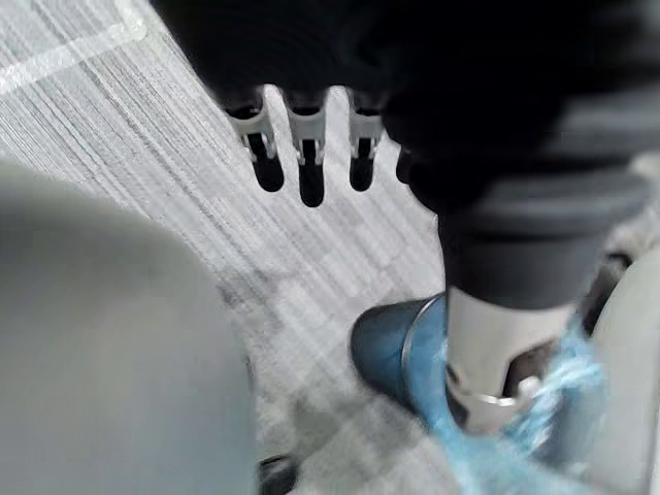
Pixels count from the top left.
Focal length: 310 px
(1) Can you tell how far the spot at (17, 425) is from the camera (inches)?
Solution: It's 4.2 in away.
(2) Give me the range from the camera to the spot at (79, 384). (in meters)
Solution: The depth is 0.125 m.
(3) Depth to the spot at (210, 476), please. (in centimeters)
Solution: The spot at (210, 476) sits about 17.1 cm away.
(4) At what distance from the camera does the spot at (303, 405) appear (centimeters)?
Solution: 54.7 cm from the camera.
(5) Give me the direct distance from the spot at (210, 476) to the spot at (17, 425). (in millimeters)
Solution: Roughly 100 mm in a straight line.
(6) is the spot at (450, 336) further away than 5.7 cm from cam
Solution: yes
